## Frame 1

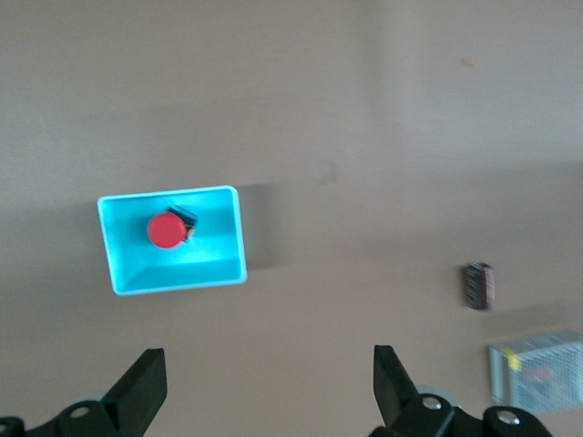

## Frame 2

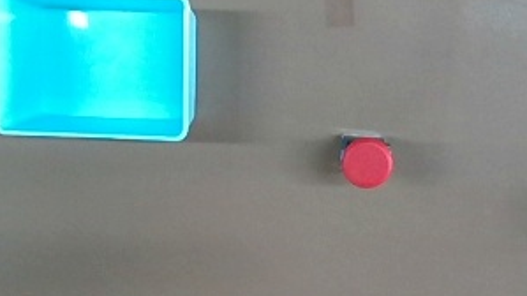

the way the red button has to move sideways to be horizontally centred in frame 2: left.
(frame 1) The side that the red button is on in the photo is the left.
